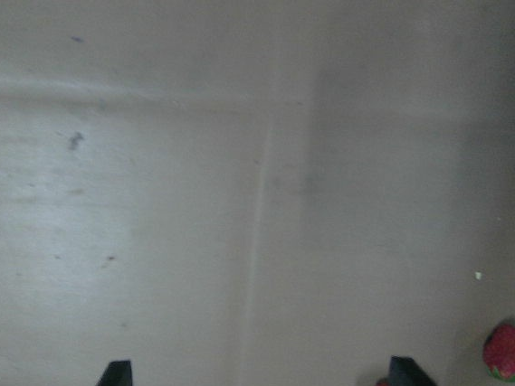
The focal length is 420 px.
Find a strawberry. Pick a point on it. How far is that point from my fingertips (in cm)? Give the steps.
Where the fingertips would meet: pixel (259, 371), depth ≈ 16.0 cm
Strawberry: pixel (500, 343), depth ≈ 28.8 cm
Ahead = object depth - fingertip depth = 28.8 - 16.0 = 12.8 cm
Right of the fingertips ≈ 17.6 cm
Down from the fingertips ≈ 3.0 cm
Distance = √(ahead² + right² + down²) = √(12.8² + 17.6² + 3.0²) = 22.0 cm
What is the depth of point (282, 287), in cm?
29.3
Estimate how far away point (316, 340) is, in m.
0.304
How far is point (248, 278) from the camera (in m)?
0.292
